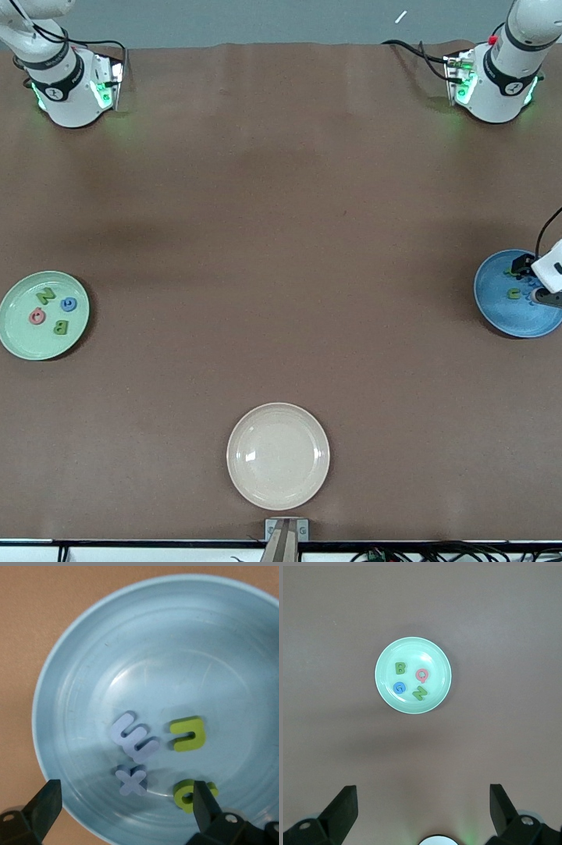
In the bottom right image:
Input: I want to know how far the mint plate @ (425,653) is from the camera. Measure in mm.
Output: 591 mm
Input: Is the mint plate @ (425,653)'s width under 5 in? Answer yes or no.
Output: No
